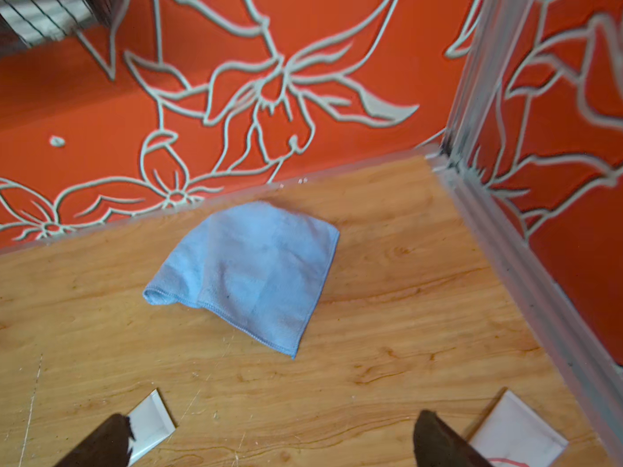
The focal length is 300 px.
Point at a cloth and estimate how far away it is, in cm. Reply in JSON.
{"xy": [252, 270], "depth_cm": 36.7}
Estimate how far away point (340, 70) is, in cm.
39.3
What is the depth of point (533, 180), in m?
0.36
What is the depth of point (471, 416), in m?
0.27
